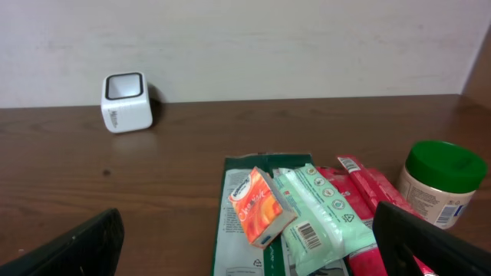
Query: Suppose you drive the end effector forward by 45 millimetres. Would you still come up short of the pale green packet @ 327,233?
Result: Yes.
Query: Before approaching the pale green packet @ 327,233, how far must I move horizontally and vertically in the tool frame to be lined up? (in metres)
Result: 0.081 metres to the right, then 0.113 metres down.
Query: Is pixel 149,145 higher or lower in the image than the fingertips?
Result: Higher.
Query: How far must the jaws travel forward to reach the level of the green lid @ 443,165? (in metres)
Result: Roughly 0.148 metres.
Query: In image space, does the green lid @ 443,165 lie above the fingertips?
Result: Yes.
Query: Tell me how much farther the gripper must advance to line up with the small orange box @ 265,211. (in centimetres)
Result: Roughly 12.2 centimetres.
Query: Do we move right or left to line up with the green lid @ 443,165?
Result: Right.
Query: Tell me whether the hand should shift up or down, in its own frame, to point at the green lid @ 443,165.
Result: Down.
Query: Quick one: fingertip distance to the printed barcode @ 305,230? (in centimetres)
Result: Roughly 17.3 centimetres.
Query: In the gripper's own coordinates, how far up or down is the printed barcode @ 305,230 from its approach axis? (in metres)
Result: 0.115 metres down.
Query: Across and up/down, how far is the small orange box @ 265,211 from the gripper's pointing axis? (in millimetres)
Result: 21 millimetres to the right, then 99 millimetres down.
